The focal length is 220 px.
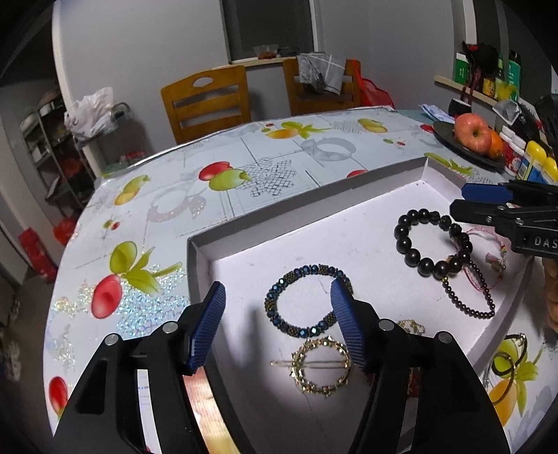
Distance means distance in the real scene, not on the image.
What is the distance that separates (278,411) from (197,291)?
0.320 feet

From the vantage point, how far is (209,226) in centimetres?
22.2

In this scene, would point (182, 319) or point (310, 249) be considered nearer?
point (182, 319)

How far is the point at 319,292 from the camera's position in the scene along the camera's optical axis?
0.510ft

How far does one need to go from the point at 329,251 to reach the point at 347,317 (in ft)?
0.310

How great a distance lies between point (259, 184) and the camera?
0.874 feet

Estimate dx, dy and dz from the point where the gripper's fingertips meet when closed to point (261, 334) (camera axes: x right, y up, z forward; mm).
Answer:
(-13, -37, 7)

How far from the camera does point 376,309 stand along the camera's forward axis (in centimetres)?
13.9

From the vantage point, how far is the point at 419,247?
171 mm

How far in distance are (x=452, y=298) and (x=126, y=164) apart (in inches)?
43.94

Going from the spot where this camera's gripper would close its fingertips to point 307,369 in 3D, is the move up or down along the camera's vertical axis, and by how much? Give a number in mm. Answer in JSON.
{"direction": "down", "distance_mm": 53}

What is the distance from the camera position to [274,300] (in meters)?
0.153

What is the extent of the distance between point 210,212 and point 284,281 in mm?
127

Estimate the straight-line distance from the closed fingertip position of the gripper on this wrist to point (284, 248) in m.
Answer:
0.062

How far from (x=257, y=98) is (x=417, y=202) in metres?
1.100

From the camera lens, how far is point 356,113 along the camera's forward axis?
0.449 meters

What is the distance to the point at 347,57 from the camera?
0.948 m

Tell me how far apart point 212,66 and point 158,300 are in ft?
3.716

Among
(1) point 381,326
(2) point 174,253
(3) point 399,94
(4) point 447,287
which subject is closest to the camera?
(1) point 381,326

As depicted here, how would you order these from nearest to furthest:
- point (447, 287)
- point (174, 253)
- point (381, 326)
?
point (381, 326) → point (447, 287) → point (174, 253)

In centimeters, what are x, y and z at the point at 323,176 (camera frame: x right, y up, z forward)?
(5.7, 7.0, 26.6)

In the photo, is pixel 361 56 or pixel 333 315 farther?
pixel 361 56

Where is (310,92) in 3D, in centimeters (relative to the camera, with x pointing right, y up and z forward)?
(16.1, 70.4, 92.6)

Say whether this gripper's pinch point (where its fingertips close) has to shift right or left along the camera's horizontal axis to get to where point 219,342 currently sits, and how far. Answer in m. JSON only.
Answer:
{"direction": "left", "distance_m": 0.040}

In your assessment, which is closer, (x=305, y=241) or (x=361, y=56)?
(x=305, y=241)

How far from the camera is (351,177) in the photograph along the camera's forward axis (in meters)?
0.192

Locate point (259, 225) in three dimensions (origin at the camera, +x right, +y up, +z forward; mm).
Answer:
(-17, 5, 182)
